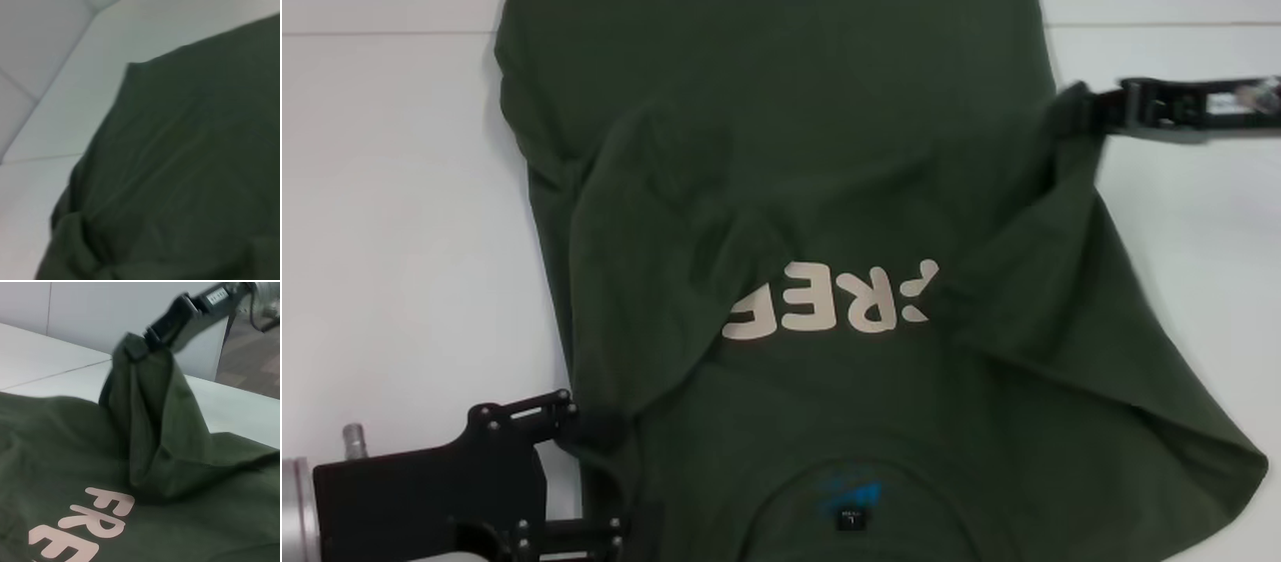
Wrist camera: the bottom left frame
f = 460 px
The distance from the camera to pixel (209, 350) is 89.6cm.
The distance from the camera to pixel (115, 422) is 47.3cm.
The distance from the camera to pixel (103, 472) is 44.6cm.
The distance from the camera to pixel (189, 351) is 91.2cm.
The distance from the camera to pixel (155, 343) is 42.9cm.
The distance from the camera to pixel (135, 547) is 35.4cm.
